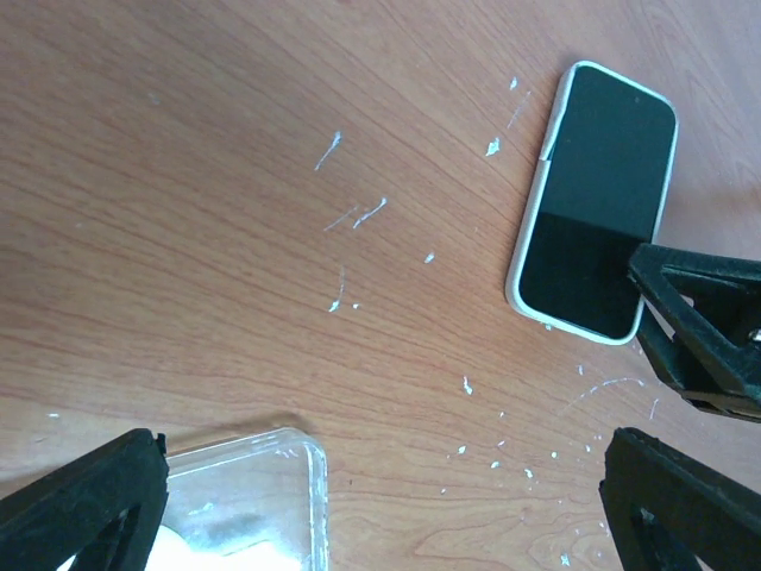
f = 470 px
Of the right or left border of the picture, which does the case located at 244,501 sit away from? right
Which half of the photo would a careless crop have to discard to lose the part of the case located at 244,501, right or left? left
